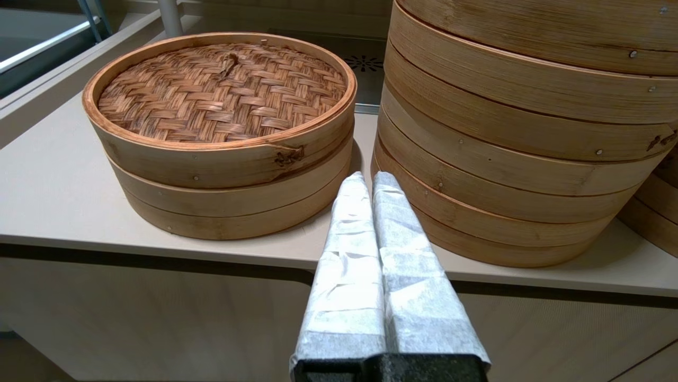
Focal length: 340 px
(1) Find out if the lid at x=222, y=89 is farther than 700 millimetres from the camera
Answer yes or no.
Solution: no
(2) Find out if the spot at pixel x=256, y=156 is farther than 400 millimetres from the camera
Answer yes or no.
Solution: no
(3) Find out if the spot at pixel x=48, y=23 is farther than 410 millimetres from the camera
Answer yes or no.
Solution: yes
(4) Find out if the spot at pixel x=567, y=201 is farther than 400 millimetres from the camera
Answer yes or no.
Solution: no
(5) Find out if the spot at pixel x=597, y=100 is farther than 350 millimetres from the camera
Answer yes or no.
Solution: no
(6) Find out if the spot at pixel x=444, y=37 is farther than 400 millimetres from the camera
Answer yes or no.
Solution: no
